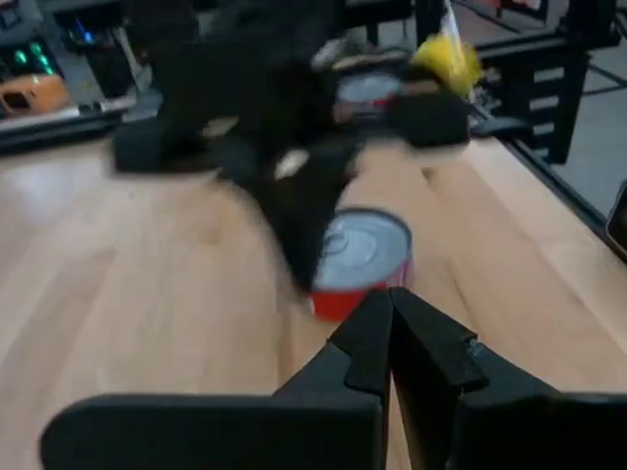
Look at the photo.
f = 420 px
**Out of the spot at pixel (416, 135) and the spot at pixel (123, 107), which is closer in?**
the spot at pixel (416, 135)

**I need to know: is the spot at pixel (433, 225) nearer the camera than the spot at pixel (581, 122) is? (yes/no)**
yes

**closest to cam between the spot at pixel (139, 20) and the spot at pixel (314, 219)?**
the spot at pixel (314, 219)

**How far does the camera sit from the spot at pixel (230, 385)?**
24.7 cm

